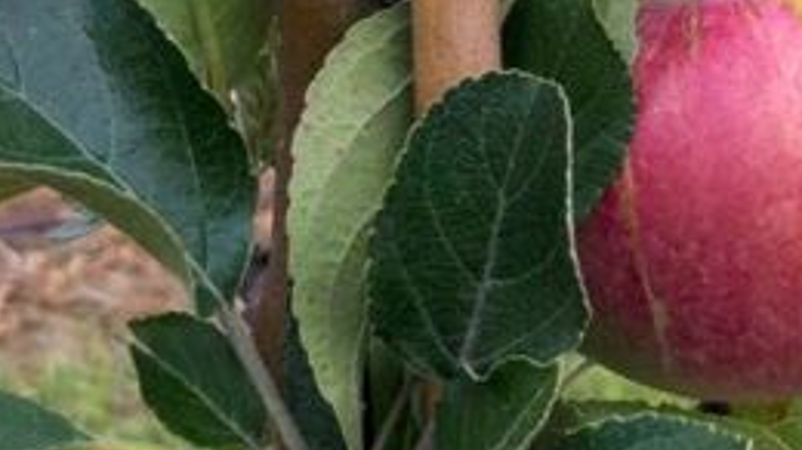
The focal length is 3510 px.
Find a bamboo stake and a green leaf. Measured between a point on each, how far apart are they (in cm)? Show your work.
Bamboo stake: pixel (458, 57), depth ≈ 50.6 cm
Green leaf: pixel (347, 198), depth ≈ 51.6 cm
Difference in the image plane ≈ 2.7 cm
Depth difference = 51.6 − 50.6 = 1.0 cm
Distance = √(difference in the image plane² + depth difference²) = √(2.7² + 1.0²) = 2.9 cm
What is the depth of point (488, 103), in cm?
49.1
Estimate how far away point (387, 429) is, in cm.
54.1
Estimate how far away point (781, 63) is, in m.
0.53
